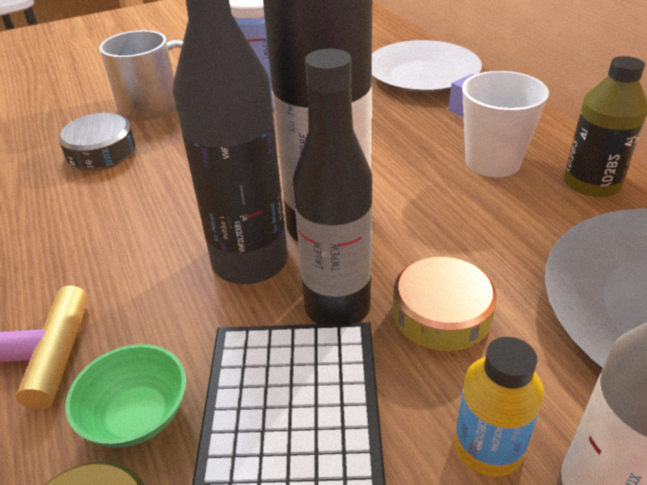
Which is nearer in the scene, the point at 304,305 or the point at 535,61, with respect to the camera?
the point at 304,305

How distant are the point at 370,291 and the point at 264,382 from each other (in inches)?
4.83

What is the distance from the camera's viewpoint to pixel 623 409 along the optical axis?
311mm

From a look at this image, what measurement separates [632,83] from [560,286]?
8.59 inches

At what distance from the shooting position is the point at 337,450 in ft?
1.366

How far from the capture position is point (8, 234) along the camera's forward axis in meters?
0.639

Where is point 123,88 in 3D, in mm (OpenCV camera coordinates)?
(-260, -200, 787)

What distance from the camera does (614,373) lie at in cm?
31.5

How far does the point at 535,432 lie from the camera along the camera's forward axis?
439mm

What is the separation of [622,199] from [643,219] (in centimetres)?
5.9

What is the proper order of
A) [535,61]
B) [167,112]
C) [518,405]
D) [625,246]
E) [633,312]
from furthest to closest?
[535,61] → [167,112] → [625,246] → [633,312] → [518,405]

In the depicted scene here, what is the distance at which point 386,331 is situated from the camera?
51.8 cm

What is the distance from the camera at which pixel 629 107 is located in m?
0.583

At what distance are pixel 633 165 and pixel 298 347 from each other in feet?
1.500

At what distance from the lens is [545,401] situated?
458 mm

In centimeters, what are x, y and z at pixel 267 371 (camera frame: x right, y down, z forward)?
(-4.4, 10.1, 47.3)

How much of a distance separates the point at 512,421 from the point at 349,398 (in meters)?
0.123

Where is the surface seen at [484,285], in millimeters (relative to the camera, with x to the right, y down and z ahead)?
(134, 36, 505)

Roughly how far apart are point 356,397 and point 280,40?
0.281m

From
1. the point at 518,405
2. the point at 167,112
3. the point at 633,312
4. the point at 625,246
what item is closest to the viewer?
the point at 518,405

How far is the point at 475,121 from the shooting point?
0.643 m

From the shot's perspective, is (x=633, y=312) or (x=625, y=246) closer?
(x=633, y=312)
